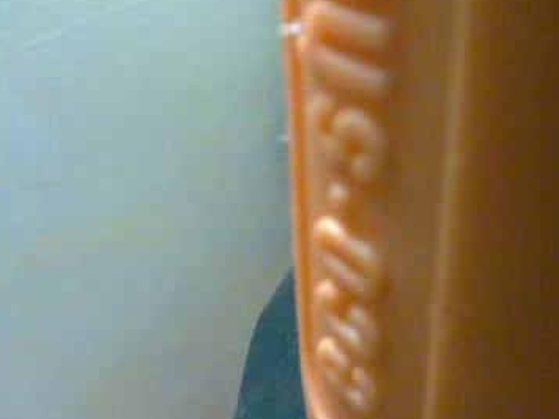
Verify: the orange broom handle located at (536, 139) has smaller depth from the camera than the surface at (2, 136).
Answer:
yes
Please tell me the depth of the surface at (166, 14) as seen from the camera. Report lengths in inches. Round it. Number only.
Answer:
20
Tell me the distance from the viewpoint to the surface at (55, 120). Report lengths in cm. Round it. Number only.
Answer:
48
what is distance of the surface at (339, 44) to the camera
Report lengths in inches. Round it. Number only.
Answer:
2
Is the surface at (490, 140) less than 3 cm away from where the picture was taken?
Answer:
no
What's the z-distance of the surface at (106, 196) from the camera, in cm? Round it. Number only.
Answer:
52
